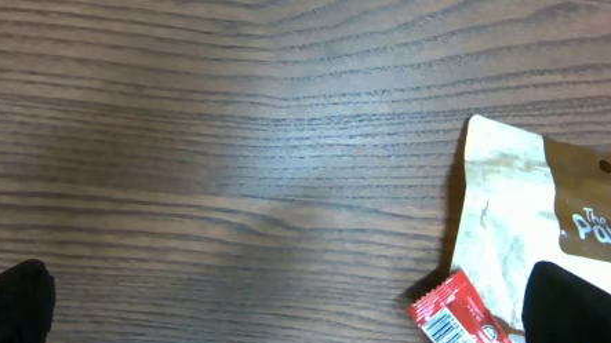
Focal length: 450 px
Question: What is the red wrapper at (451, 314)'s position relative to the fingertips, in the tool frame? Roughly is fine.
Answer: 8 cm right, 10 cm down, 8 cm forward

